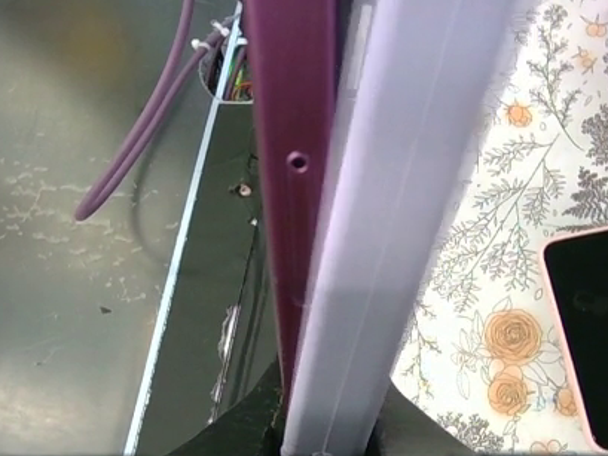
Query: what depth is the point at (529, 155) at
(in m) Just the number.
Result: 0.443
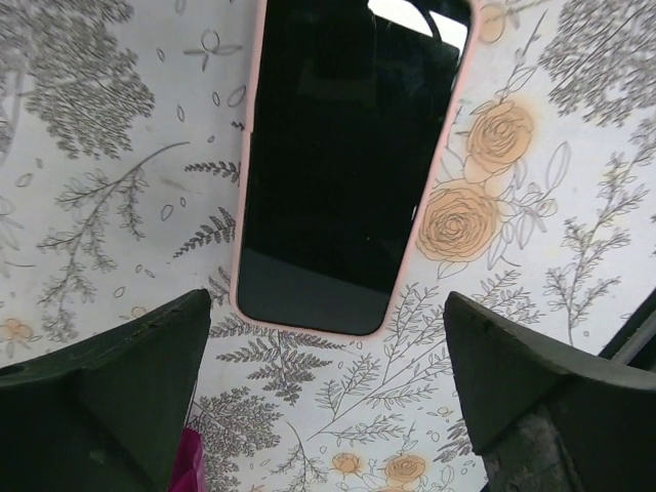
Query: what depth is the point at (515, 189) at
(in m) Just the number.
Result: 0.174
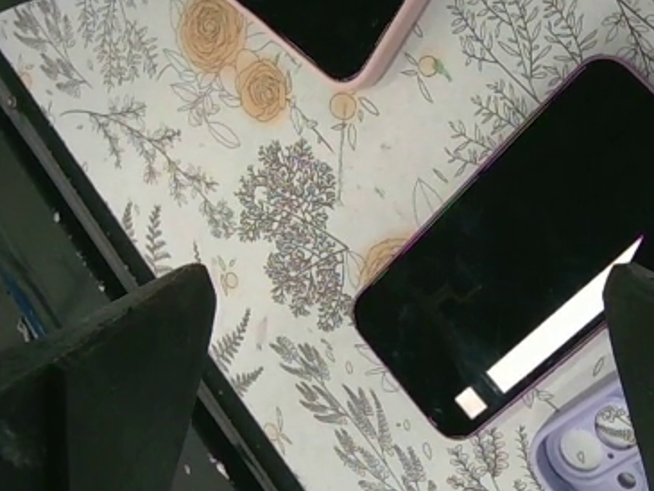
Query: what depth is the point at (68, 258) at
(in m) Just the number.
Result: 0.403
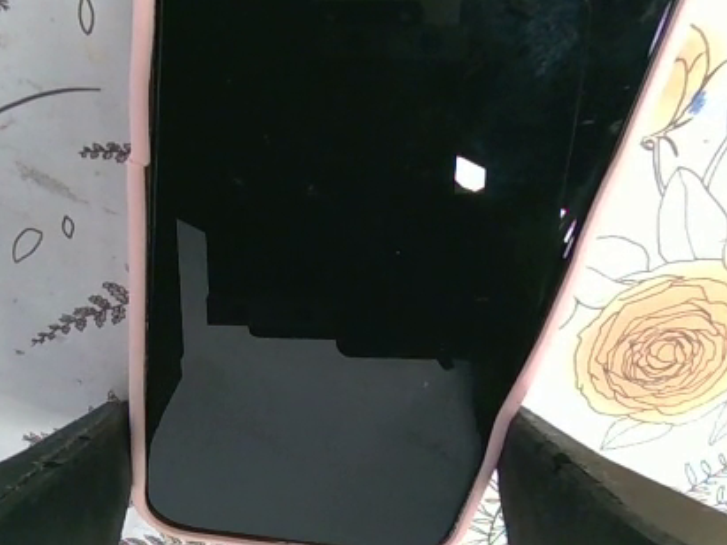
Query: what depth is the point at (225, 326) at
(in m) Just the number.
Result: 0.124
